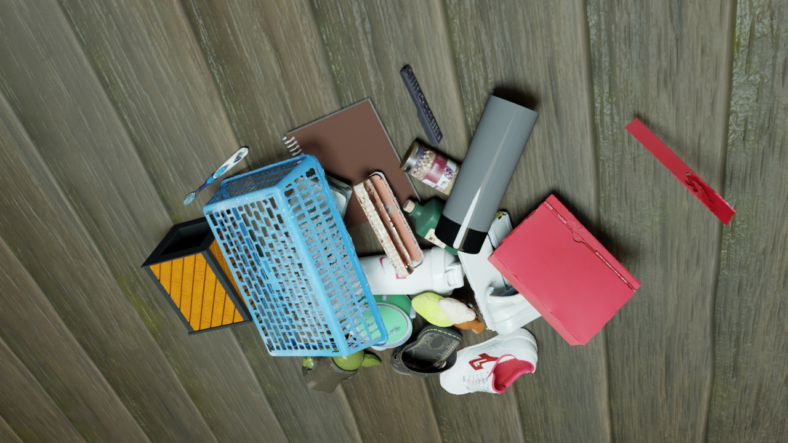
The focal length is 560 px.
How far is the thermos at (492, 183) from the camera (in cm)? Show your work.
Edge pixels: (516, 103), (455, 248)
Real size parallel to the image plane ≈ 25.2 cm
Size in pixels = √((516 - 455)² + (248 - 103)²) = 157 px
Depth = focal length × real size / size in pixels = 560 × 25.2 / 157 = 89.9 cm
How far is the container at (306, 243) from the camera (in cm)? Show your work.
Edge pixels: (254, 169), (331, 356)
Real size parallel to the image plane ≈ 35.6 cm
Size in pixels = √((331 - 254)² + (356 - 169)²) = 202 px
Depth = focal length × real size / size in pixels = 560 × 35.6 / 202 = 98.7 cm
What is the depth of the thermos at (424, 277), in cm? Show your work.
Edge pixels: (363, 271), (463, 269)
Real size parallel to the image plane ≈ 18.8 cm
Size in pixels = √((463 - 363)² + (271 - 269)²) = 100 px
Depth = focal length × real size / size in pixels = 560 × 18.8 / 100 = 105.3 cm
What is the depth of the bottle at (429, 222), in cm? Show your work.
Edge pixels: (435, 197), (451, 253)
Real size parallel to the image plane ≈ 10.4 cm
Size in pixels = √((451 - 435)² + (253 - 197)²) = 58 px
Depth = focal length × real size / size in pixels = 560 × 10.4 / 58 = 100.4 cm
